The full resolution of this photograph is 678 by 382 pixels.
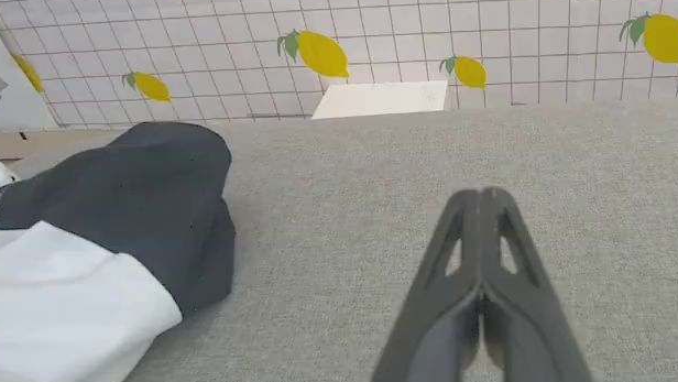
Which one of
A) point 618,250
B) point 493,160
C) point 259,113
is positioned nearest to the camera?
point 618,250

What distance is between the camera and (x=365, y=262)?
309 mm

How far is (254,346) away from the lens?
11.22 inches

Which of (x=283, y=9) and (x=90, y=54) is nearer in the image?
(x=283, y=9)

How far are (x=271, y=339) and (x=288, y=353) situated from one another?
15 millimetres

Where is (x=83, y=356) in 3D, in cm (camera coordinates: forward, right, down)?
(25.7, -10.5, 6.9)

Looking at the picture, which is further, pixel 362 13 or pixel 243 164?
pixel 362 13

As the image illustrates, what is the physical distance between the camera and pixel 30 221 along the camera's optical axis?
0.299 m

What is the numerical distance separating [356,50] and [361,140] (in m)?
0.536

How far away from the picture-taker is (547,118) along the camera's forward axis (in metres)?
0.385

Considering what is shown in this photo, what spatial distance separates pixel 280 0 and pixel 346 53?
0.130 metres

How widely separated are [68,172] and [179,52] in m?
0.744

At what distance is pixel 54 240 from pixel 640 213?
0.988 feet

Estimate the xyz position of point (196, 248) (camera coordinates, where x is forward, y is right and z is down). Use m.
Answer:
(0.291, -0.068, 0.028)

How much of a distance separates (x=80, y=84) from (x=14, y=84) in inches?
4.94

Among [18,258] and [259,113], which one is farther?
[259,113]

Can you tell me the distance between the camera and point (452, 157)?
0.371 m

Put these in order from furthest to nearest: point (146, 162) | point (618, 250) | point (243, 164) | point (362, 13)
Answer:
point (362, 13), point (243, 164), point (146, 162), point (618, 250)

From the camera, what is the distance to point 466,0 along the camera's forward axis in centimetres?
81.2

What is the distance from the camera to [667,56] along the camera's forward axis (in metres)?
0.778

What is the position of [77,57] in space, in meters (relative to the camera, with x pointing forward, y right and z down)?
(1.058, -0.451, -0.237)

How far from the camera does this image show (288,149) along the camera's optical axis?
1.403ft

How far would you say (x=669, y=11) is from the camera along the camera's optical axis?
73.5 centimetres
